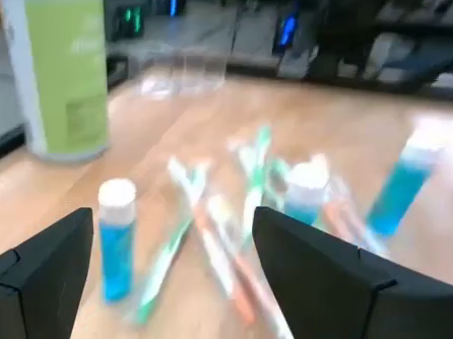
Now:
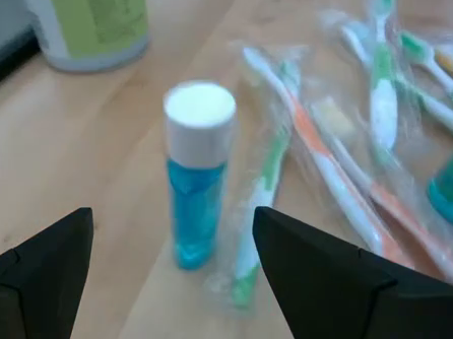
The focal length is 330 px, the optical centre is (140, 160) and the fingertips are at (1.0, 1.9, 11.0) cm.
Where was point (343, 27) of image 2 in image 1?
[240, 151]
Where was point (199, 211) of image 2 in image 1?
[117, 263]
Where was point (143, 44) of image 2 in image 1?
[102, 148]
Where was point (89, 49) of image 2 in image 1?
[63, 148]
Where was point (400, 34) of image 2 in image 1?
[274, 159]
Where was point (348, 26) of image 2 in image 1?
[243, 151]
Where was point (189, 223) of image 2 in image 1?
[112, 269]
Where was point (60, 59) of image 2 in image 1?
[40, 152]
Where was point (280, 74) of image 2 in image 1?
[191, 178]
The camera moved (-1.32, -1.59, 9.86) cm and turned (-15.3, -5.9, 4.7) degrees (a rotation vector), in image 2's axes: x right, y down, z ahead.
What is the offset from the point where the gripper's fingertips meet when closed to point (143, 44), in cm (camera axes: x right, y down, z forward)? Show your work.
Same point in image 1: (102, 148)
Lens distortion: small, but the shift is too small to rely on once the turn is undone
Estimated depth: about 30.5 cm
Right of the camera = (x - centre x) * depth / focal length = (143 - 140) * 30.5 / 330 = 0.3 cm
Down from the camera = (y - centre y) * depth / focal length = (44 - 160) * 30.5 / 330 = -10.7 cm
From the fingertips = (right, down, depth) - fingertips = (0.3, -10.7, 30.5) - (1.0, 1.9, 11.0) = (-0.7, -12.6, 19.5) cm
Is that point where the fingertips would close? no
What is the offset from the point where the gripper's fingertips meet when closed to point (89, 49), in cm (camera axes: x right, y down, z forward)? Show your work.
Same point in image 1: (63, 148)
Lens distortion: small, but the shift is too small to rely on once the turn is undone
Estimated depth: about 27.4 cm
Right of the camera = (x - centre x) * depth / focal length = (89 - 140) * 27.4 / 330 = -4.2 cm
Down from the camera = (y - centre y) * depth / focal length = (49 - 160) * 27.4 / 330 = -9.2 cm
From the fingertips = (right, down, depth) - fingertips = (-4.2, -9.2, 27.4) - (1.0, 1.9, 11.0) = (-5.2, -11.1, 16.4) cm
Is that point where the fingertips would close? no
